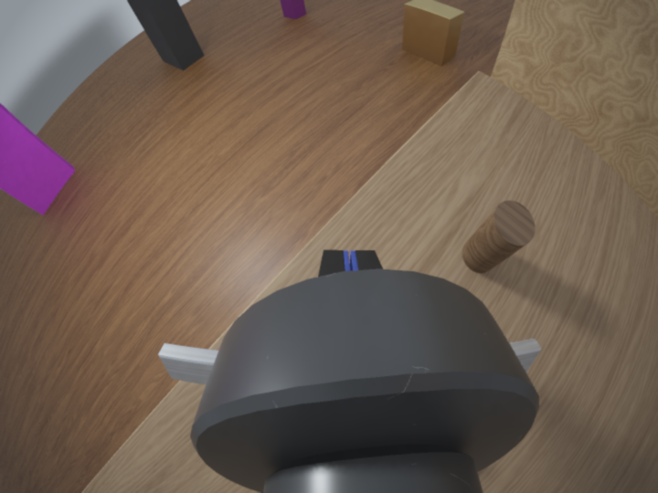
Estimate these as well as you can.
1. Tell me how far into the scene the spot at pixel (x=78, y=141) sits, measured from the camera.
169.2 cm.
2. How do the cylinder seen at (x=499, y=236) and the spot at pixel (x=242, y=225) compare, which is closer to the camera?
The cylinder seen at (x=499, y=236).
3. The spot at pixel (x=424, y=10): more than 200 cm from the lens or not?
No.
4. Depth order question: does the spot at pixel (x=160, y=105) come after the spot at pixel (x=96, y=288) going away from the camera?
Yes.
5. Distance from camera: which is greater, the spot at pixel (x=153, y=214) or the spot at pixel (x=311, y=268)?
The spot at pixel (x=153, y=214).
